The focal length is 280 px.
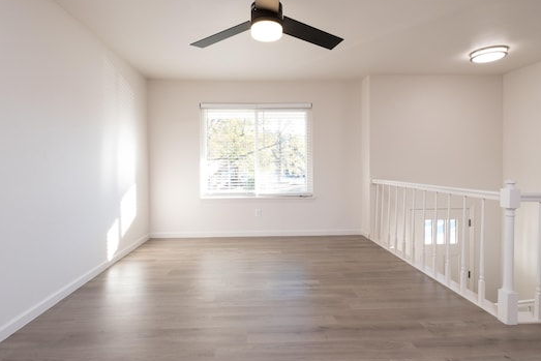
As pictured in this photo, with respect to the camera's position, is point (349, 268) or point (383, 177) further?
point (383, 177)

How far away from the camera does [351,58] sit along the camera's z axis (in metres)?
3.42

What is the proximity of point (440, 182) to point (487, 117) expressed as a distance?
1195 millimetres

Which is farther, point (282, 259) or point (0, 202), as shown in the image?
point (282, 259)

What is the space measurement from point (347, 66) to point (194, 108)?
7.36ft

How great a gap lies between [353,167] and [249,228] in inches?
72.9

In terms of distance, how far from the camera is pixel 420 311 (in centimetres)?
214

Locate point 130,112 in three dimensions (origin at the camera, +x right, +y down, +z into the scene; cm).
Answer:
(-181, -89, 357)

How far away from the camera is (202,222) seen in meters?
4.27

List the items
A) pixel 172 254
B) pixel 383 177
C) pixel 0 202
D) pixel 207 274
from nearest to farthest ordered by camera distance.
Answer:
pixel 0 202 < pixel 207 274 < pixel 172 254 < pixel 383 177

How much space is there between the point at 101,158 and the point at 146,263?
1257 mm

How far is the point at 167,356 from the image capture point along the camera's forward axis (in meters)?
1.62

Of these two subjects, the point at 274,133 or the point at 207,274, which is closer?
the point at 207,274

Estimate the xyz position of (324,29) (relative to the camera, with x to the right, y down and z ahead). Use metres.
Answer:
(0.51, -1.44, 2.65)

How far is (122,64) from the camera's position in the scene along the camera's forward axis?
3.31 m

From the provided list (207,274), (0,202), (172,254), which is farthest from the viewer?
(172,254)

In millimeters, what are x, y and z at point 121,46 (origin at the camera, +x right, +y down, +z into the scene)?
(-1614, -1458, 2950)

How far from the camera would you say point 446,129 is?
13.8 ft

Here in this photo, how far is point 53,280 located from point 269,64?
3155 mm

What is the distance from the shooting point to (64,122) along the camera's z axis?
2277mm

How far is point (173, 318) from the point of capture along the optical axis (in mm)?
2028

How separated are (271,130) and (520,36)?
9.72 ft

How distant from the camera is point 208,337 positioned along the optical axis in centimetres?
180
